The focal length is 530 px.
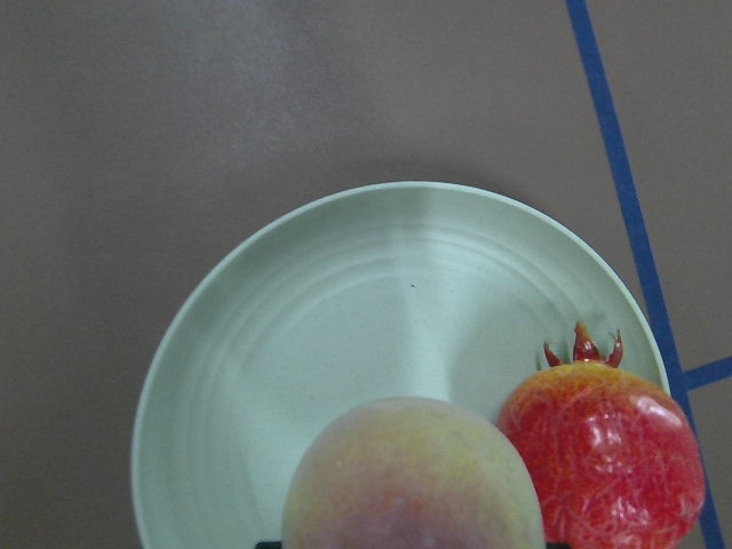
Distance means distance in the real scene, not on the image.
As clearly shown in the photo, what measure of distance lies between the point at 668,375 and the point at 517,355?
8.3cm

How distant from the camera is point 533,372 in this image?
25.0 centimetres

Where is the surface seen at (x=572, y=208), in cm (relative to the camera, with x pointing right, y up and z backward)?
(10.1, 3.1, -25.9)

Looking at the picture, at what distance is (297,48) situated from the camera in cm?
24.5

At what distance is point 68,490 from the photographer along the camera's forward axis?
9.17 inches

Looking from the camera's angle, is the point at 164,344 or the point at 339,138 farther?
the point at 339,138

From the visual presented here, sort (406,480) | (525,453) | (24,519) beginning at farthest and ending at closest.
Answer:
(24,519) → (525,453) → (406,480)

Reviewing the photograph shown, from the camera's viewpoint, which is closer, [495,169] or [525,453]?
[525,453]

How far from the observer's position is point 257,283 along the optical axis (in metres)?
0.224

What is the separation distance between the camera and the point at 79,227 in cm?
23.4

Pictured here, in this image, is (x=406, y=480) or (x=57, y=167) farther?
(x=57, y=167)

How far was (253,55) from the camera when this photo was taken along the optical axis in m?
0.243

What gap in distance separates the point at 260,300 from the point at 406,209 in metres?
0.075

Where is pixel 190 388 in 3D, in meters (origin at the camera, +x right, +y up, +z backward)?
(-0.073, -0.048, -0.220)

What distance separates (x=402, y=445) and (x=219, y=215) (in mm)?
138

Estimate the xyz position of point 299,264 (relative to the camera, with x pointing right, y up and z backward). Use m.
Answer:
(-0.029, 0.003, -0.229)

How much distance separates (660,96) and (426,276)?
5.99 inches

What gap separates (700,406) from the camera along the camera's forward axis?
267 mm

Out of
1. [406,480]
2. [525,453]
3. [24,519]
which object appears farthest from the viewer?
[24,519]

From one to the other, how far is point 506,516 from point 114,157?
213 millimetres

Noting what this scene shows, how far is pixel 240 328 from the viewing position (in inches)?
8.94

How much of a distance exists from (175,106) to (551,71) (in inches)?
7.09

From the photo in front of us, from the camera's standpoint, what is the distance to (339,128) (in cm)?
24.7
